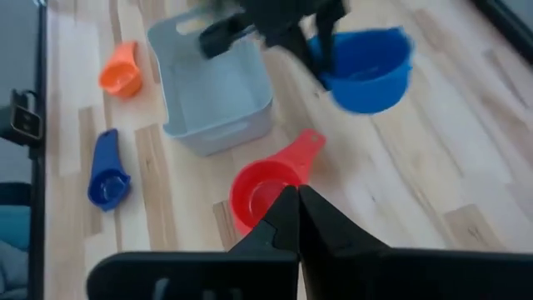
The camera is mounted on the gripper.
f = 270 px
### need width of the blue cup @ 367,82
Around 7.5 cm, I'd say.

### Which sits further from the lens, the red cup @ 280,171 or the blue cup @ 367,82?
the red cup

